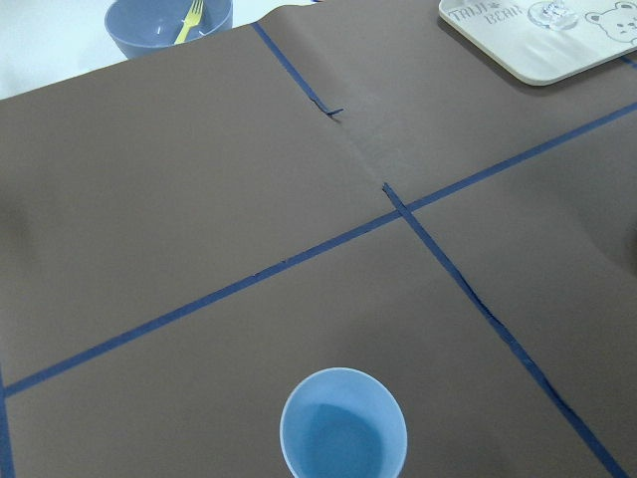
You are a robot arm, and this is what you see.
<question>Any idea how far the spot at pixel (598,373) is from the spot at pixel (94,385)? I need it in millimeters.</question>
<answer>417 mm.</answer>
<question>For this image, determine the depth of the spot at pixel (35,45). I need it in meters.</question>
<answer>0.840 m.</answer>
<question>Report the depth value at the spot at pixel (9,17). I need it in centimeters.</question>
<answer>89.8 cm.</answer>
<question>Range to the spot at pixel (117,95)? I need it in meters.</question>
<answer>0.596 m.</answer>
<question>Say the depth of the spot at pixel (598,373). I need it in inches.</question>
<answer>14.9 in.</answer>
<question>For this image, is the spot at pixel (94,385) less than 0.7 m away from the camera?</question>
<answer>Yep.</answer>
